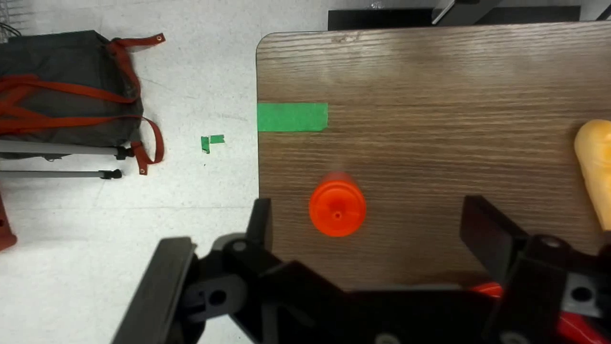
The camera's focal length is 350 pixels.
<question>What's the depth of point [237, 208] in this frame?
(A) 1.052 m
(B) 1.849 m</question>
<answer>(A) 1.052 m</answer>
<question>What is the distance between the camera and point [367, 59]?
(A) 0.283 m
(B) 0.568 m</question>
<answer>(A) 0.283 m</answer>
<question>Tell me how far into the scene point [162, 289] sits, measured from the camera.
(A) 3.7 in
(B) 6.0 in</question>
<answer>(A) 3.7 in</answer>
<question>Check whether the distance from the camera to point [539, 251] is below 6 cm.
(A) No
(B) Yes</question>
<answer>(A) No</answer>
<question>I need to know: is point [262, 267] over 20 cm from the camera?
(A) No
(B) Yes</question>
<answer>(A) No</answer>
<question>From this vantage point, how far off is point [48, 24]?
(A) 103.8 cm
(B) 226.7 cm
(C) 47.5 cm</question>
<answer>(A) 103.8 cm</answer>
